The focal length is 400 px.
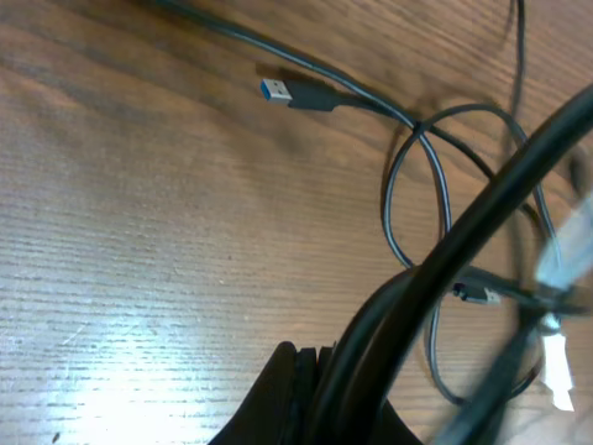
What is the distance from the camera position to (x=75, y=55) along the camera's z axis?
0.566ft

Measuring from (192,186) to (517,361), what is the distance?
0.303 m

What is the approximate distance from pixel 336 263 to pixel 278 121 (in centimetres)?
9.0

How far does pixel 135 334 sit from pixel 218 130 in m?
0.109

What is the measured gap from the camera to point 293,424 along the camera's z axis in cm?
6.8

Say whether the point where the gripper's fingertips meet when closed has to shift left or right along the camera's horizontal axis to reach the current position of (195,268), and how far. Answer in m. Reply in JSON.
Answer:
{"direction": "left", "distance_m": 0.055}

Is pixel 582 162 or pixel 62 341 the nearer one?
pixel 62 341

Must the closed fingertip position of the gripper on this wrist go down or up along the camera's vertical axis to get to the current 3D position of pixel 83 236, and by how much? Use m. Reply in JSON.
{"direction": "up", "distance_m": 0.027}

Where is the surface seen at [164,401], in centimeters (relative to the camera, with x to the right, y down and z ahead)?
(-6.9, 9.4, 21.4)

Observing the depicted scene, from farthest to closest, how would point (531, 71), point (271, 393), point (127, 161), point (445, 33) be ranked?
point (531, 71) → point (445, 33) → point (127, 161) → point (271, 393)

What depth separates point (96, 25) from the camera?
0.569 feet

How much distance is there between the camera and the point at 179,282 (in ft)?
0.677

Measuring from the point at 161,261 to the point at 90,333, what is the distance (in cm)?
4.6

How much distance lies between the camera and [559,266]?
0.330 m

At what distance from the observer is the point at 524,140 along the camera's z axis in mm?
285

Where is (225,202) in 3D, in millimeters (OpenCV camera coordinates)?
(-36, -10, 208)

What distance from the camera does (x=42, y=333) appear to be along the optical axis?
0.610ft

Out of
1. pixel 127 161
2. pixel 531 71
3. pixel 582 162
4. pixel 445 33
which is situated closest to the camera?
pixel 127 161

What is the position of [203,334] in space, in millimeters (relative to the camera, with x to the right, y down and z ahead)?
(-49, 60, 216)

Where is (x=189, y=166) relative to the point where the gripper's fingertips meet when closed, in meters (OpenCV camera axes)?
(-0.056, -0.061, 0.103)

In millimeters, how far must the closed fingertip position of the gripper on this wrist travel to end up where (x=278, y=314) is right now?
139

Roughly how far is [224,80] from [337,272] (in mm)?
125

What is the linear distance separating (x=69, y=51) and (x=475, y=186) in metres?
0.247

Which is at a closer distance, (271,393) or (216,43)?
(271,393)

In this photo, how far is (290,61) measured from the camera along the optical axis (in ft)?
0.683

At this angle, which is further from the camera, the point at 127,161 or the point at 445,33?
the point at 445,33

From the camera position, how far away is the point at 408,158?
24.8cm
